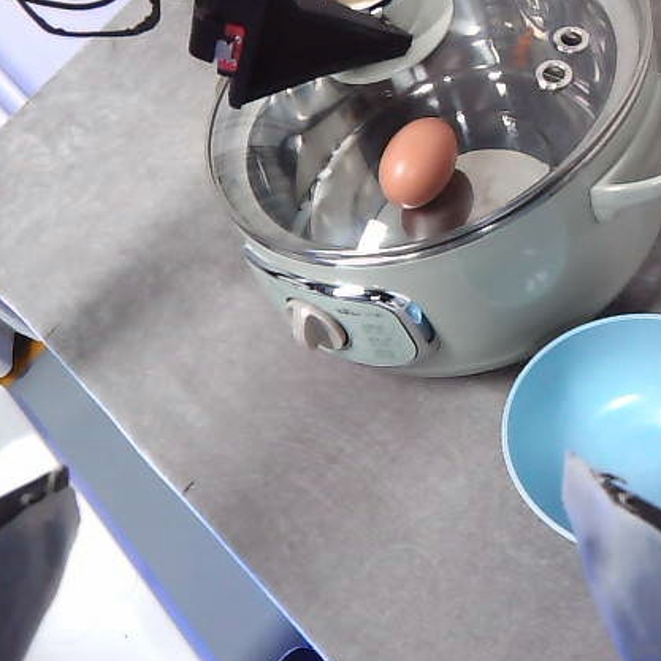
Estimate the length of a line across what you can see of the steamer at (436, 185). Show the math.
Actual size ≈ 21.6 cm
Edges: (261, 282), (655, 64)
Apparent size = √((655 - 261)² + (282 - 64)²) = 450 px
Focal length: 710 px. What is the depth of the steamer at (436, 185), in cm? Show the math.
Depth = focal length · actual size / apparent size = 710 · 21.6 / 450 = 34.1 cm
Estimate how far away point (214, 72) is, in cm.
70.3
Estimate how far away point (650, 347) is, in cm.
35.7
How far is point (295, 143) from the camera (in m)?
0.450
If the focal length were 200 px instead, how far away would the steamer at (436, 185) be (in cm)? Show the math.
Depth = focal length · actual size / apparent size = 200 · 21.6 / 450 = 9.6 cm
